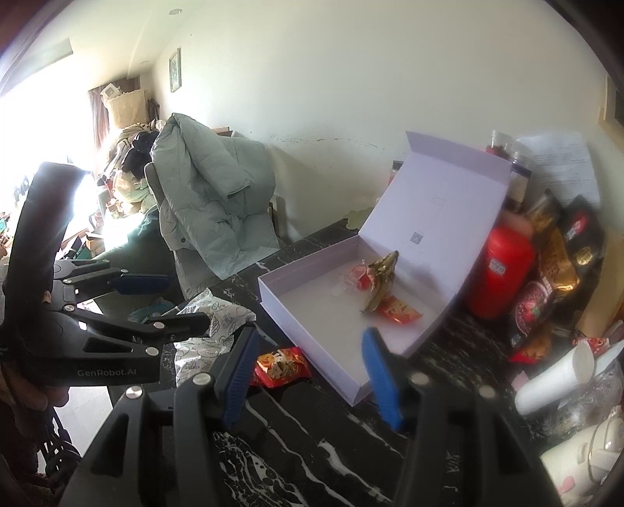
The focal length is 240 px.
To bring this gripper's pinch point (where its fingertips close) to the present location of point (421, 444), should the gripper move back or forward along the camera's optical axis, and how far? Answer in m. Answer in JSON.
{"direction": "back", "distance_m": 0.082}

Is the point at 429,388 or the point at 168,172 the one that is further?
the point at 168,172

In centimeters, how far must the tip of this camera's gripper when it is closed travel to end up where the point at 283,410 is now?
18.6

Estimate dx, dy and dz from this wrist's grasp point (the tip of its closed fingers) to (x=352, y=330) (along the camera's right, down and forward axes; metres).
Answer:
(0.063, 0.054, 0.220)

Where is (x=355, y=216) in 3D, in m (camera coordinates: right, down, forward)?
(0.128, -0.152, 0.655)

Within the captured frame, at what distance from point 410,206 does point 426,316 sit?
199 mm

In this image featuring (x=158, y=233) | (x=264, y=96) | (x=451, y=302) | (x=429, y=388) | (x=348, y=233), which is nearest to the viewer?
(x=429, y=388)

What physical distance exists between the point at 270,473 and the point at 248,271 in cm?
36.4

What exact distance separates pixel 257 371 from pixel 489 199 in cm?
45.1

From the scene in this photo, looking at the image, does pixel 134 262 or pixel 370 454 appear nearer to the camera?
pixel 370 454

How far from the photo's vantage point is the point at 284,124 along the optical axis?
31.43 inches

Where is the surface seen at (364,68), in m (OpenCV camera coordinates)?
(0.152, -0.563, 0.478)

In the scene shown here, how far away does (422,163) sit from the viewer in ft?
1.353

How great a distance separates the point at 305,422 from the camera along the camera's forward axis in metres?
0.243

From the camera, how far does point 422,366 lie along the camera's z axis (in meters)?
0.295

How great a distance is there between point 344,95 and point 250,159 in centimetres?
46.9

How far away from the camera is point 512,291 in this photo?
0.294 m

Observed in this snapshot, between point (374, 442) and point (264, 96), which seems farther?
point (264, 96)

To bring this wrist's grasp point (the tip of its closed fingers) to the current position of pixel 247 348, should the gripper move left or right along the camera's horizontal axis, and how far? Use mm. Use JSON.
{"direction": "left", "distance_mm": 29}

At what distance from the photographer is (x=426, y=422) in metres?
0.054

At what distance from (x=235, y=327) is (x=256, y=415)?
0.434 feet

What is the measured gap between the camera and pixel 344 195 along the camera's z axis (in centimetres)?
76.5

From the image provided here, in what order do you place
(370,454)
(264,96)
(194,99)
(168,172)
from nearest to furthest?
(370,454), (168,172), (264,96), (194,99)

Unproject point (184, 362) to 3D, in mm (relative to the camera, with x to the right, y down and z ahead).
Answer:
(-159, 116, 258)

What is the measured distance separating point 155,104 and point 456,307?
3214 millimetres

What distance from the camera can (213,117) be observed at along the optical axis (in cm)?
114.3

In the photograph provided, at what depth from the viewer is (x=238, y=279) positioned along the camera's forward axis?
17.70 inches
